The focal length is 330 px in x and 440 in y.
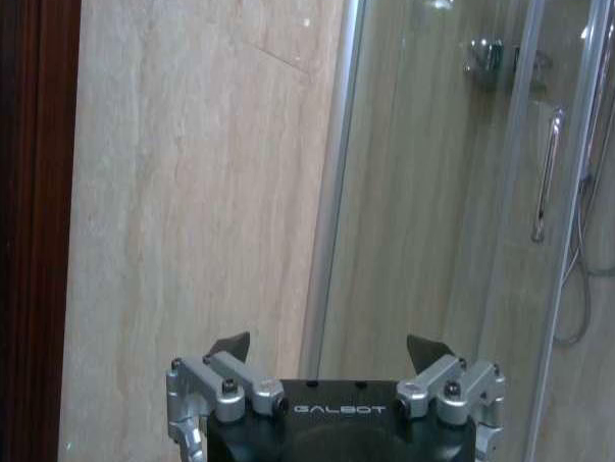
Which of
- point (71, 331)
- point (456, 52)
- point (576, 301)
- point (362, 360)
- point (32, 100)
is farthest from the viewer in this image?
point (576, 301)

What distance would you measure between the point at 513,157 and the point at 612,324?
0.810 m

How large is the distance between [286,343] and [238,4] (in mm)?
523

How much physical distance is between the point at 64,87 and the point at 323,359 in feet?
1.980

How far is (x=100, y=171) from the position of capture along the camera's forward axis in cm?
48.2

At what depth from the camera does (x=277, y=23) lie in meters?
0.635

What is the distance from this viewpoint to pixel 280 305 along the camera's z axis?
0.729 meters

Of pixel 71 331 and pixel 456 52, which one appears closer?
pixel 71 331

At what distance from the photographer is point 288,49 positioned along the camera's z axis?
0.658m

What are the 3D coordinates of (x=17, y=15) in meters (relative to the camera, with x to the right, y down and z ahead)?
(-0.344, -0.192, 0.400)

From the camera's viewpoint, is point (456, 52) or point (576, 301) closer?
point (456, 52)

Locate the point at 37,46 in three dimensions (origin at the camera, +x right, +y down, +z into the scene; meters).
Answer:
(-0.330, -0.169, 0.410)

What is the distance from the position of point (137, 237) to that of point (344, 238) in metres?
0.410

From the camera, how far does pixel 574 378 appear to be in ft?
3.377

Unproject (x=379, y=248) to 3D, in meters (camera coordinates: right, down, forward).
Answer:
(0.146, 0.026, 0.659)

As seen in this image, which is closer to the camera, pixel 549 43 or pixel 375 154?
pixel 549 43

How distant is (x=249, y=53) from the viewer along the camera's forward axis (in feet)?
1.985

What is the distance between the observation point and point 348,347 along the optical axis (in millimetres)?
714

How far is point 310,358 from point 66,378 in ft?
1.513

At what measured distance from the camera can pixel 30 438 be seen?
461 millimetres

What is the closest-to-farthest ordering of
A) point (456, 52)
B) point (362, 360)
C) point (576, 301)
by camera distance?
point (456, 52)
point (362, 360)
point (576, 301)

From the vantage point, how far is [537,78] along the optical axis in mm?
499

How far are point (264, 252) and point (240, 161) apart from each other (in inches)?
5.86
